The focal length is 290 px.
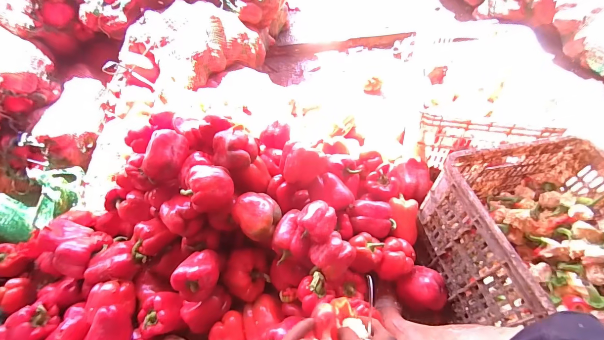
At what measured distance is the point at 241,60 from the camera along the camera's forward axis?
119.2cm

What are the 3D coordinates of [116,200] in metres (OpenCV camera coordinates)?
(-0.517, 0.086, 0.810)

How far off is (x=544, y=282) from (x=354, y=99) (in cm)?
89.6

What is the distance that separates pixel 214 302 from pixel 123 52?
33.33 inches

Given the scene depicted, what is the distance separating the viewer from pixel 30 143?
903 mm

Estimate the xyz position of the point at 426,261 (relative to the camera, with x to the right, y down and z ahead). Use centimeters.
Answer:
(31.1, 22.6, 71.5)

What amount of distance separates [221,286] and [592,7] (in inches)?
65.58

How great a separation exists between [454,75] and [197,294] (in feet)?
3.76

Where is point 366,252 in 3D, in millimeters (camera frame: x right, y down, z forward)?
(143, 181, 636)

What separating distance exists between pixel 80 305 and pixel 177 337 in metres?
0.27

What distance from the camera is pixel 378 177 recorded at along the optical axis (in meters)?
0.75

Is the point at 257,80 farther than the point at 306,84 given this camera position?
No

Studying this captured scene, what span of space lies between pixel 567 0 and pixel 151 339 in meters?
1.89

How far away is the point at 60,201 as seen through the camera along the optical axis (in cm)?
89.3

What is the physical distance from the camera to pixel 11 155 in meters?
0.95

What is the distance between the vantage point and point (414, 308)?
64.9 cm

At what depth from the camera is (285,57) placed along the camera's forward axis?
1.52 m

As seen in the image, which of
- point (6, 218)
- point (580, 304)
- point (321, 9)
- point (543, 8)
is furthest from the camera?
point (321, 9)

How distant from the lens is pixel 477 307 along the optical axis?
561 mm

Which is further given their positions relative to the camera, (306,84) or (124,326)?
(306,84)

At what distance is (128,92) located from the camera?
37.81 inches

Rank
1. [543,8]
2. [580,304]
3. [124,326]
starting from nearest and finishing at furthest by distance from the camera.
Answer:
[580,304]
[124,326]
[543,8]
